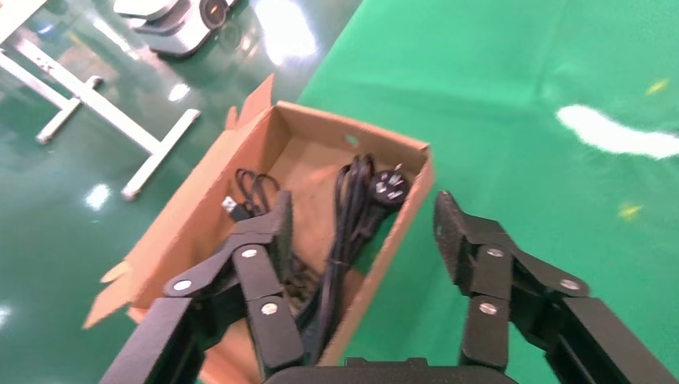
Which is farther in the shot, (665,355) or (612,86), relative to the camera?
(612,86)

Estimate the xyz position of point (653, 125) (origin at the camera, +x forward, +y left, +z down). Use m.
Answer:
(0.302, -0.264, -0.056)

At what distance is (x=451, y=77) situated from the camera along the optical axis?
0.390m

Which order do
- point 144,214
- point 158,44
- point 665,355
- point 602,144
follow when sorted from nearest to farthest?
1. point 665,355
2. point 602,144
3. point 144,214
4. point 158,44

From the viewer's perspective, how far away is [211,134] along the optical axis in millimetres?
1447

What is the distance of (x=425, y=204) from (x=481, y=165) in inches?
2.48

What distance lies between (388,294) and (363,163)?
4.46 inches

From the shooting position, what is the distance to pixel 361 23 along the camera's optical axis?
1.559 ft

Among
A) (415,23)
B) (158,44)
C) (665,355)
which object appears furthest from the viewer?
(158,44)

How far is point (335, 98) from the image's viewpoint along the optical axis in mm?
425

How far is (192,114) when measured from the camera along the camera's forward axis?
149.9 centimetres

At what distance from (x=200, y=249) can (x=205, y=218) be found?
3.3 cm

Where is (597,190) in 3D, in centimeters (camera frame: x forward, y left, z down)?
(29.1, -20.8, -0.1)

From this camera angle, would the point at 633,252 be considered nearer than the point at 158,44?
Yes

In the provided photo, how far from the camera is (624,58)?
1.114 ft

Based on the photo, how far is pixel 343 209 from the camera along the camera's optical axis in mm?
318

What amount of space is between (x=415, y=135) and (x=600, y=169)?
0.162 meters

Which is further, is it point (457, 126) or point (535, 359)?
point (457, 126)

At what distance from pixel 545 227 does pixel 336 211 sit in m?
0.173

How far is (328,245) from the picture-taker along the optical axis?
1.096ft

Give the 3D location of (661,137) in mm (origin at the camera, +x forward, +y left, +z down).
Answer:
(296, -265, -45)

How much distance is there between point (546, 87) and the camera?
1.149 feet

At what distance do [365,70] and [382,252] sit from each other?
0.797 ft
